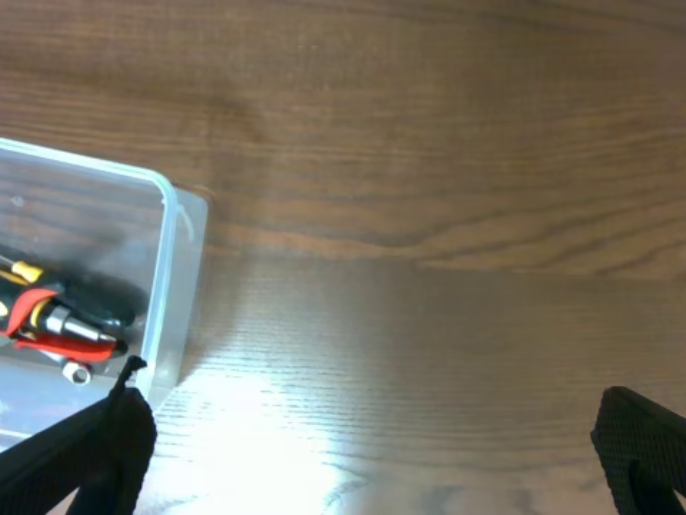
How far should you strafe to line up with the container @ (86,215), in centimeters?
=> Should be 22.7 cm left.
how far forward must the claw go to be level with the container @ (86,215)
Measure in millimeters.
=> That'd be 273 mm.
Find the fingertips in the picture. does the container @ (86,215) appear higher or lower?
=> The container @ (86,215) is higher in the picture.
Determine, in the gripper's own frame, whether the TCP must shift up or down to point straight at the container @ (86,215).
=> It's down.
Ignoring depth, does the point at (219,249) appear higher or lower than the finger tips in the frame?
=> The point at (219,249) is higher in the frame.
